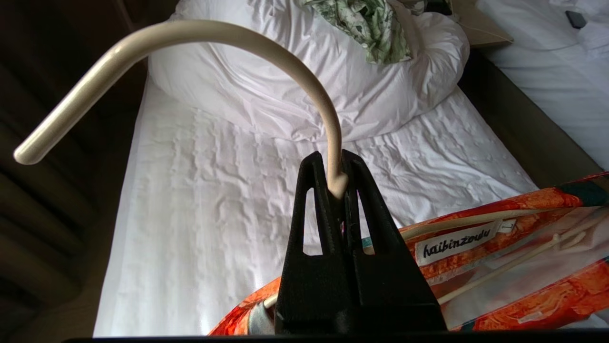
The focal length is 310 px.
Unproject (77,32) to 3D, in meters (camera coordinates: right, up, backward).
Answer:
(-1.120, 0.713, -1.545)

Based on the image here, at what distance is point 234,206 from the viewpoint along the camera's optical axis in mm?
866

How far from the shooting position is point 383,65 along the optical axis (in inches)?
35.35

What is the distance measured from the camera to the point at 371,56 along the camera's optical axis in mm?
859

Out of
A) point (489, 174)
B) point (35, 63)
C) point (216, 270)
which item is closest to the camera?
point (216, 270)

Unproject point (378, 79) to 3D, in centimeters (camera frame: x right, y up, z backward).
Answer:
(22.6, 27.9, -90.9)

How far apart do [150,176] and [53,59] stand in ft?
3.250

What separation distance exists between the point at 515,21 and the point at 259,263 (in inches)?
69.63

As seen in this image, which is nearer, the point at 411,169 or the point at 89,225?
the point at 411,169

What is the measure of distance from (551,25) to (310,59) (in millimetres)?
1353

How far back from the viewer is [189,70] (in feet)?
3.403

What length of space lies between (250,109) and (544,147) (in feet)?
4.867

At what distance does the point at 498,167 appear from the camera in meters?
0.914

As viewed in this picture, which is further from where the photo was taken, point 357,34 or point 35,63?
point 35,63

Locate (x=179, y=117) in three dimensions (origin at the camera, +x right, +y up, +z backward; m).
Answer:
(-0.432, 0.202, -1.097)

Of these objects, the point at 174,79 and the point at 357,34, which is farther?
the point at 174,79

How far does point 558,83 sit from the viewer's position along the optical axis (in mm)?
1378

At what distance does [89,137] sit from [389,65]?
62.89 inches

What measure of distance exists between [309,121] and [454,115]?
51.5 cm

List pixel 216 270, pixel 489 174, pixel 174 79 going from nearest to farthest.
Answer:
pixel 216 270, pixel 489 174, pixel 174 79

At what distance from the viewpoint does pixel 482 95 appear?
1.906 meters

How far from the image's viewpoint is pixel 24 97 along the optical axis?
4.200ft

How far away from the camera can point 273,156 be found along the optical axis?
98.0 cm
